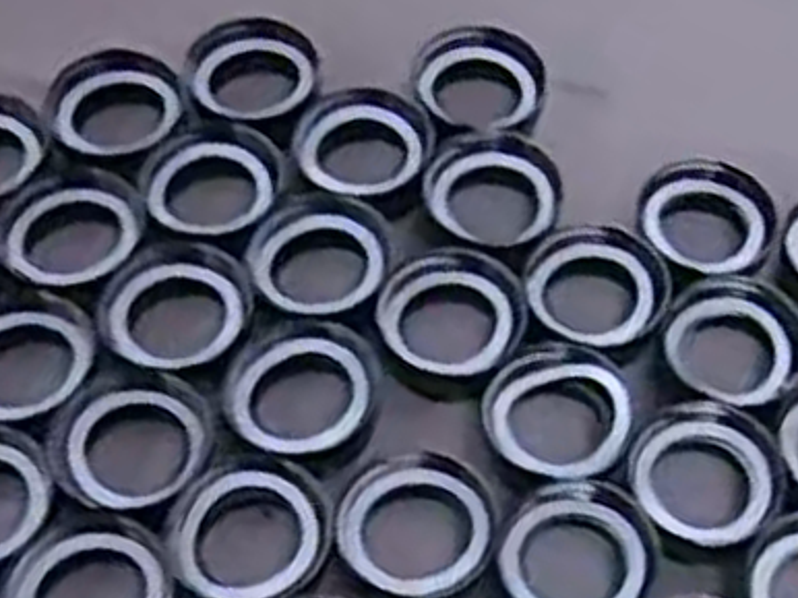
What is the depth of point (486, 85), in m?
0.723
